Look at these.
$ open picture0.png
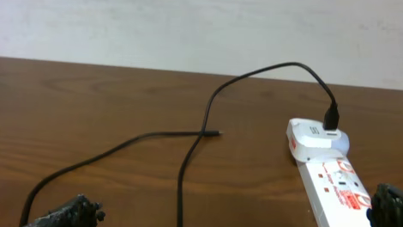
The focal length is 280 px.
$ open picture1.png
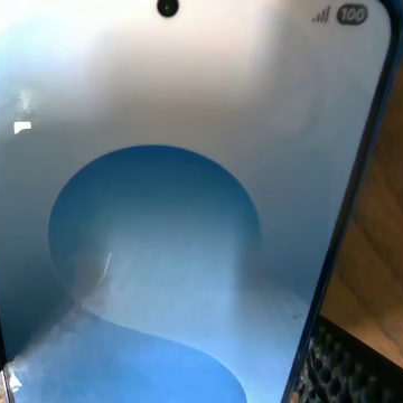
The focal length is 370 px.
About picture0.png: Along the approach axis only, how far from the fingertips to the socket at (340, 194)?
16.1 cm.

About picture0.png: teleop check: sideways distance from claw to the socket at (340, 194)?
12.2 cm to the right.

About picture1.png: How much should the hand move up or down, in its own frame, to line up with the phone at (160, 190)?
4.2 cm up.

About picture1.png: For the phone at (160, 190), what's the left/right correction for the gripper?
0.3 cm to the right.

